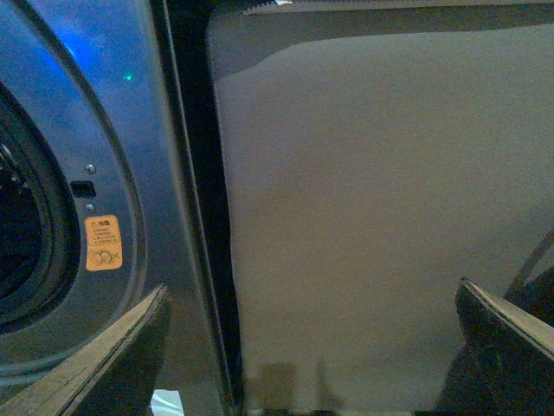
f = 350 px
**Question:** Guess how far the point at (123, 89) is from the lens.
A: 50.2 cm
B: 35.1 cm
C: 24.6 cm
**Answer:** C

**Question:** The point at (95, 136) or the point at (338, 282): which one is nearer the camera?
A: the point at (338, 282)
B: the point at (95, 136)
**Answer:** B

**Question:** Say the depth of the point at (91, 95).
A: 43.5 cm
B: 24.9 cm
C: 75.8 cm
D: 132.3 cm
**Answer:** B

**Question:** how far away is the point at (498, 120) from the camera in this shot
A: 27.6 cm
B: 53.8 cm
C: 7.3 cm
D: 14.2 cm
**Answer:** A

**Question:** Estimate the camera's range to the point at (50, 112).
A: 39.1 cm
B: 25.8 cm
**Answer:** B

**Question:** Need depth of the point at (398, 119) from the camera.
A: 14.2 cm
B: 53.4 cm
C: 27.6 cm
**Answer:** C

